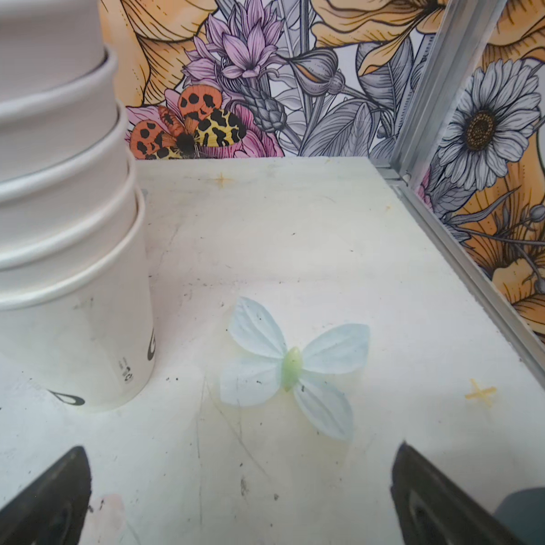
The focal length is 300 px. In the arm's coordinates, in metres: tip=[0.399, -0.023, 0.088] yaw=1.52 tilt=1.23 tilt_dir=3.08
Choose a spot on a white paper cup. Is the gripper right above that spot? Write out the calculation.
White paper cup: pixel (75, 330)
Going straight down, the gripper lands at: (240, 512)
Offset right in the picture: about -0.067 m
Offset up in the picture: about 0.043 m
Picture right, in the arm's axes = (cos(yaw), sin(yaw)) = (cos(1.52), sin(1.52)) = (0.051, 0.999)
Picture up, in the arm's axes = (-sin(yaw), cos(yaw)) = (-0.999, 0.051)
Move = offset right * picture right + offset up * picture up = -0.067 * (0.051, 0.999) + 0.043 * (-0.999, 0.051) = (-0.046, -0.065) m
New position = tip + move = (0.399, -0.023) + (-0.046, -0.065) = (0.353, -0.088) m
Length of the move = sqrt((-0.046)^2 + (-0.065)^2) = 0.080 m
Lined up (within 0.02 m)? 0.080 >= 0.02, so no
